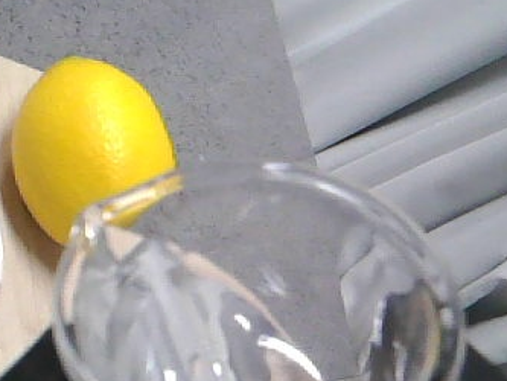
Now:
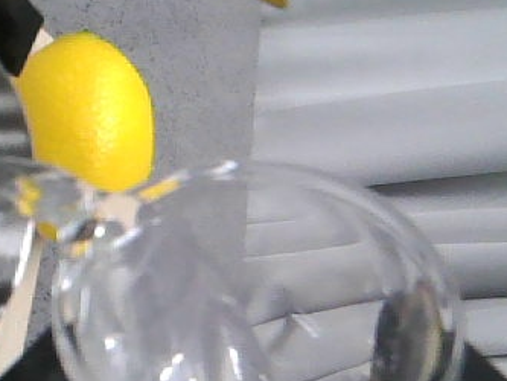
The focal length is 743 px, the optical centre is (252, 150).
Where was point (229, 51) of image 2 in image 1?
[242, 18]
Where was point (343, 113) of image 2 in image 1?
[375, 35]
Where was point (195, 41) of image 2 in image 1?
[203, 23]
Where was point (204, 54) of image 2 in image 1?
[217, 31]
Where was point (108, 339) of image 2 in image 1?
moved
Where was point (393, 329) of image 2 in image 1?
on the gripper
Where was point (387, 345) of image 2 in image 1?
on the gripper
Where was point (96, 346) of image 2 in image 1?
moved
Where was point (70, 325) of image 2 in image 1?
on the gripper
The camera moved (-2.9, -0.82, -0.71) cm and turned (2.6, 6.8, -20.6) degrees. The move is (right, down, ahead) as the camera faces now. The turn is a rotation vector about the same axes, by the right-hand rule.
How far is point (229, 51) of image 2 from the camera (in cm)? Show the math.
In image 1: (242, 18)
Lens distortion: small
Without the rotation = (242, 18) rotated by (-2.6, -6.8, 20.6) degrees = (197, 41)
Shift in x = 197 - 229 = -32 px
Pixels from centre = 197 - 252 = -55 px
Depth = (focal length * move right - pixels from centre * move ahead) / shift = (743 * (-2.9) - (-55) * (-0.71)) / (-32) = (-2154.7 - 39.05) / (-32) = -2193.75 / (-32) = 68.6 cm
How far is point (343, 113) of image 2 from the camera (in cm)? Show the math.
In image 1: (375, 35)
Lens distortion: small
Without the rotation = (375, 35) rotated by (-2.6, -6.8, 20.6) degrees = (313, 104)
Shift in x = 313 - 343 = -30 px
Pixels from centre = 313 - 252 = 61 px
Depth = (focal length * move right - pixels from centre * move ahead) / shift = (743 * (-2.9) - 61 * (-0.71)) / (-30) = (-2154.7 - (-43.31)) / (-30) = -2111.39 / (-30) = 70.4 cm
